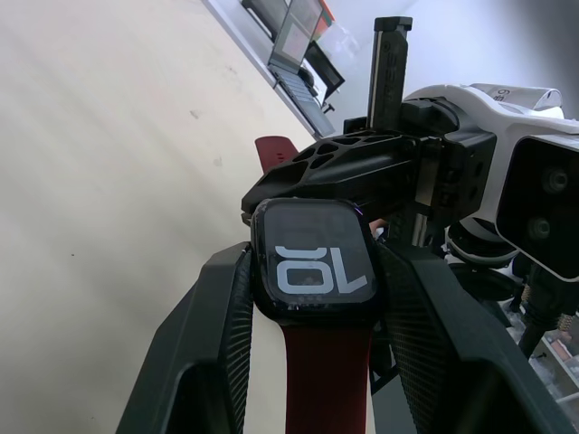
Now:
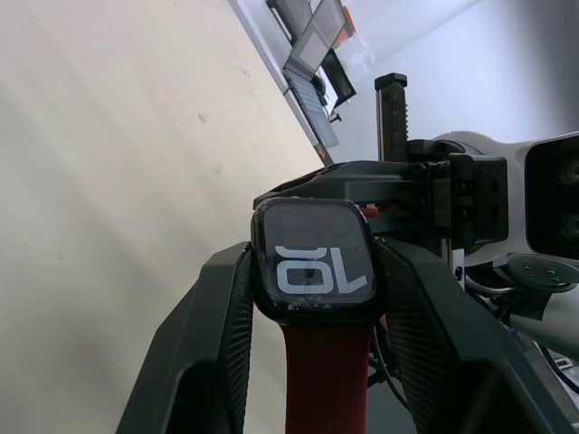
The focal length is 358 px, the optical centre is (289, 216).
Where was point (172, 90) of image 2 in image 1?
[160, 90]
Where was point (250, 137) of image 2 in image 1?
[245, 130]
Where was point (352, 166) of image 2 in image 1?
moved
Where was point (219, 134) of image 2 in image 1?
[214, 128]
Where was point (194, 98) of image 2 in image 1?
[183, 96]
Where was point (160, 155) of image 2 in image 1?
[158, 152]
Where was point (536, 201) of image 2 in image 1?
moved
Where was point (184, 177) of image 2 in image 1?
[185, 172]
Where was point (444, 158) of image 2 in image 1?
moved
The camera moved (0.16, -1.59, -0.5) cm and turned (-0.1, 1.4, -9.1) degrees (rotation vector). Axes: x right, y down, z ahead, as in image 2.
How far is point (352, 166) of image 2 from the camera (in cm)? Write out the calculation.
Same point in image 1: it moved, so can't triangulate
Depth ≈ 13.0 cm
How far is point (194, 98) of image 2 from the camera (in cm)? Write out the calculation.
Same point in image 1: (183, 96)
Lens distortion: small
Without the rotation = (183, 96) rotated by (0.1, -1.4, 9.1) degrees = (194, 78)
Shift in y = 78 - 98 = -20 px
Pixels from centre = 78 - 216 = -138 px
Depth = (focal length * move down - pixels from centre * move ahead) / shift = (358 * (-1.59) - (-138) * (-0.5)) / (-20) = (-569.22 - 69) / (-20) = -638.22 / (-20) = 31.9 cm
